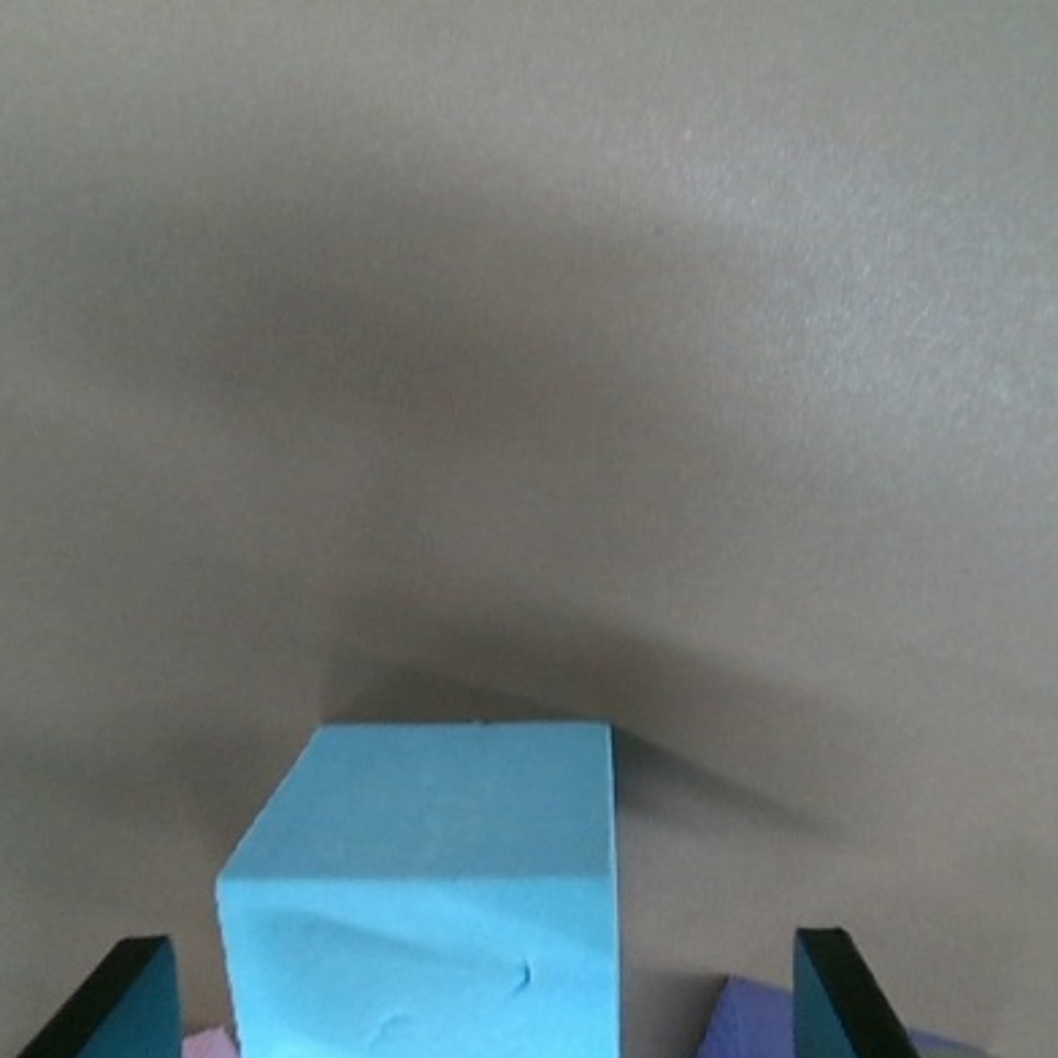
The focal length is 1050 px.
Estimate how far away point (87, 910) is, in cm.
22.8
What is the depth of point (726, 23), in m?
0.176
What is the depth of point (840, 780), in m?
0.210
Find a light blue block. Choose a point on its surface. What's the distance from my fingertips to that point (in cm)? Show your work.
Where the fingertips would meet: pixel (486, 951), depth ≈ 16.4 cm
Light blue block: pixel (420, 888), depth ≈ 15.8 cm
Forward = object depth − fingertip depth = 15.8 − 16.4 = -0.6 cm
Right of the fingertips ≈ -1.0 cm
Down from the fingertips ≈ -1.1 cm
Total distance = √(forward² + right² + down²) = √((-0.6)² + (-1.0)² + (-1.1)²) = 1.6 cm
